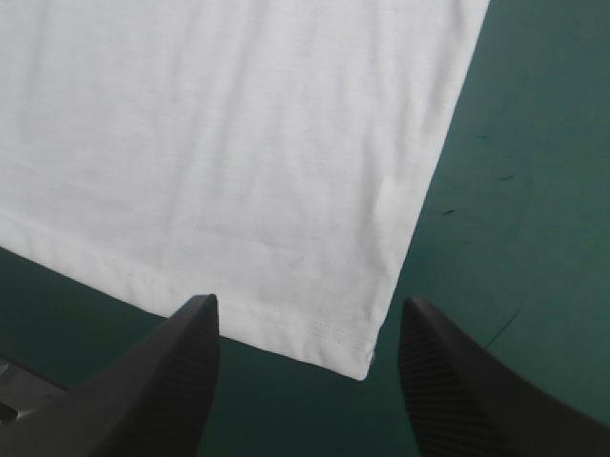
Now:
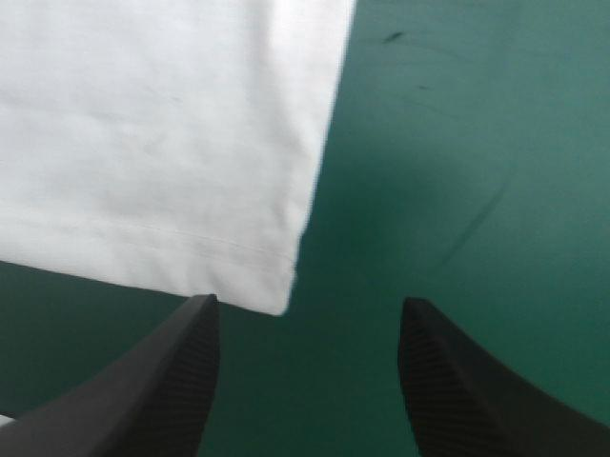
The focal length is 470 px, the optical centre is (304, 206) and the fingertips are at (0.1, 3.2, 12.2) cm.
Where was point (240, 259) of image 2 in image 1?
[339, 339]
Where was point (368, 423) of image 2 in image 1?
out of view
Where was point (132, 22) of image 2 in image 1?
[297, 195]
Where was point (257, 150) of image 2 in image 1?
[358, 271]
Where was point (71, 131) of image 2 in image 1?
[249, 251]
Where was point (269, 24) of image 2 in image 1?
[374, 201]
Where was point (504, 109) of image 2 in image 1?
[518, 259]
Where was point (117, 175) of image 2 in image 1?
[271, 279]
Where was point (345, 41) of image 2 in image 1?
[419, 213]
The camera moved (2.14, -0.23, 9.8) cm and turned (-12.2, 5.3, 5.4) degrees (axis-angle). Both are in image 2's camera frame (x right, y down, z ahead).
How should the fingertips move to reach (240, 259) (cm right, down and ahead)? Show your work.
In image 1: (339, 339)
Lens distortion: small
With the camera's turn undone = (339, 339) rotated by (12.2, -5.3, -5.4) degrees = (302, 234)
Parallax in x = 302 − 240 = 62 px
Pixels from centre = 302 − 304 = -2 px
Depth = (focal length × move right − pixels from centre × move ahead) / parallax = (470 × 2.14 − (-2) × 9.8) / 62 = (1005.8 − (-19.6)) / 62 = 1025.4 / 62 = 16.5 cm
Right of the camera = (x − centre x) × depth / focal length = (240 − 304) × 16.5 / 470 = -2.2 cm
Down from the camera = (y − centre y) × depth / focal length = (259 − 206) × 16.5 / 470 = 1.9 cm
From the fingertips = (right, down, depth) − fingertips = (-2.2, 1.9, 16.5) − (0.1, 3.2, 12.2) = (-2.3, -1.3, 4.3) cm
Is that point where the fingertips would close? no
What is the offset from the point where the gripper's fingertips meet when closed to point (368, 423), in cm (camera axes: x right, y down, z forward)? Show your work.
In image 1: out of view, so can't triangulate
Estimated depth ≈ 18.3 cm
Right of the camera = (x − centre x) × depth / focal length = (368 − 304) × 18.3 / 470 = 2.5 cm
Down from the camera = (y − centre y) × depth / focal length = (423 − 206) × 18.3 / 470 = 8.4 cm
From the fingertips = (right, down, depth) − fingertips = (2.5, 8.4, 18.3) − (0.1, 3.2, 12.2) = (2.4, 5.2, 6.1) cm
Is that point where the fingertips would close? no
